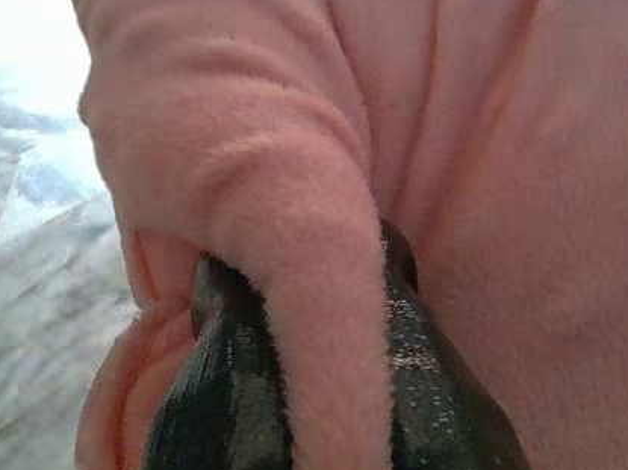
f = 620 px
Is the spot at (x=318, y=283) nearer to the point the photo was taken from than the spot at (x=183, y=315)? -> yes
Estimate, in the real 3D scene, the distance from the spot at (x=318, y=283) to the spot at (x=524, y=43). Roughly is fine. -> 7 cm
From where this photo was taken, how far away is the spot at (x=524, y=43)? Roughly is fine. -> 11 cm
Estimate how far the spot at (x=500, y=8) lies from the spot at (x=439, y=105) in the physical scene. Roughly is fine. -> 2 cm
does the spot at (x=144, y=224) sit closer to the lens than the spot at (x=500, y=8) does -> yes
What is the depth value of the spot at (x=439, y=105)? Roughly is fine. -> 11 cm
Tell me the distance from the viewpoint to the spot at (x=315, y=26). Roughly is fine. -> 10 cm
